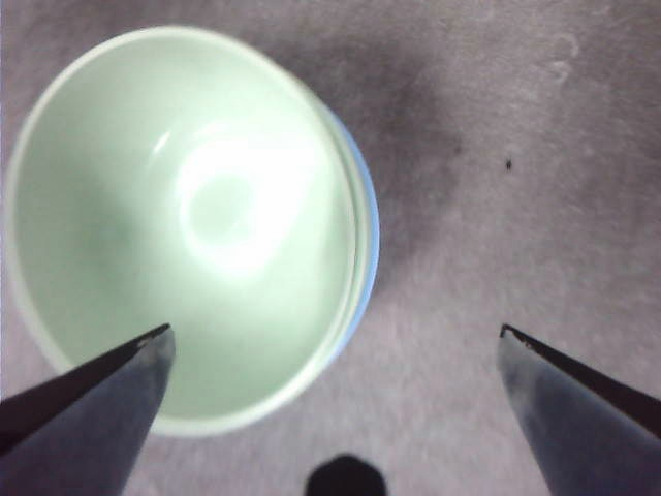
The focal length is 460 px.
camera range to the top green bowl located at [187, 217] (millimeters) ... 235
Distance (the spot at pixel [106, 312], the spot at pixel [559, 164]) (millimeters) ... 210
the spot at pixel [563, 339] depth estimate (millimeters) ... 211
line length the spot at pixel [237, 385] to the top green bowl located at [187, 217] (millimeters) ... 94
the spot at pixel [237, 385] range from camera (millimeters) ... 182
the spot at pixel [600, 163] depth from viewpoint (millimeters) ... 206
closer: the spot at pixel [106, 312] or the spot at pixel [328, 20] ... spot at pixel [106, 312]
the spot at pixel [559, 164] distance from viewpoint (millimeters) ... 210
